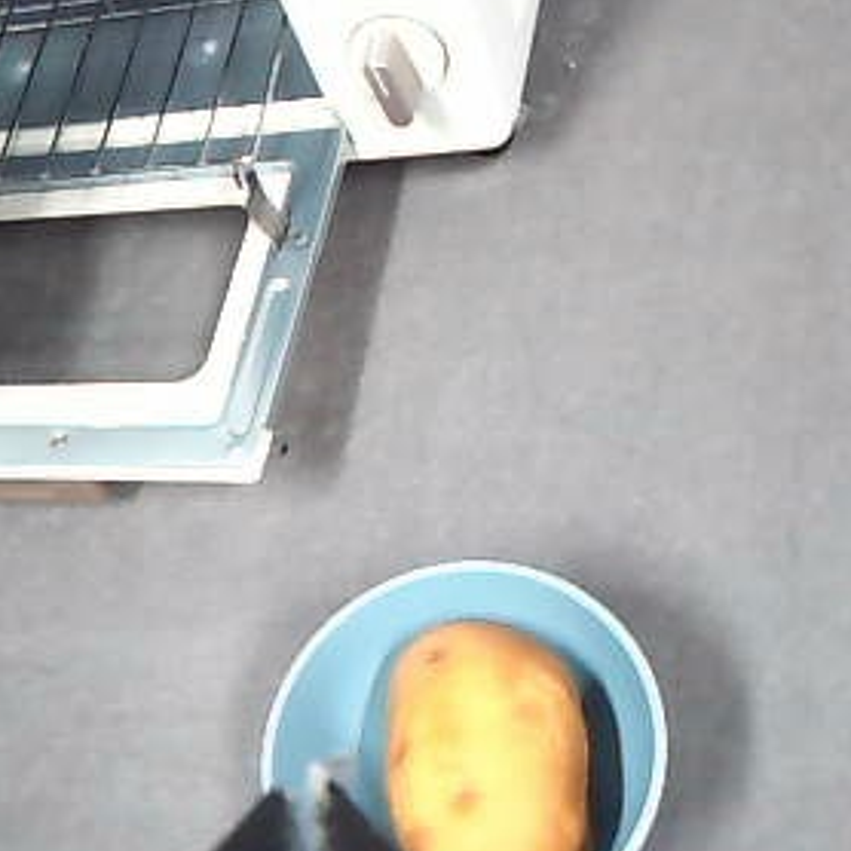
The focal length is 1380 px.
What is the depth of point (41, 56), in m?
0.628
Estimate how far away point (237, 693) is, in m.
0.502
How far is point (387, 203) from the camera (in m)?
0.581
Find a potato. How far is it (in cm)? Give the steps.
Pixel: (485, 723)
Endpoints: (387, 771), (586, 771)
Apparent span = 586 - 387 = 199 px
Physical span: about 5.8 cm
Depth = focal length * physical span / apparent span = 1380 * 5.8 / 199 = 40.2 cm
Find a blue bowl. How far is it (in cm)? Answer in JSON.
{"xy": [329, 711], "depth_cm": 45.1}
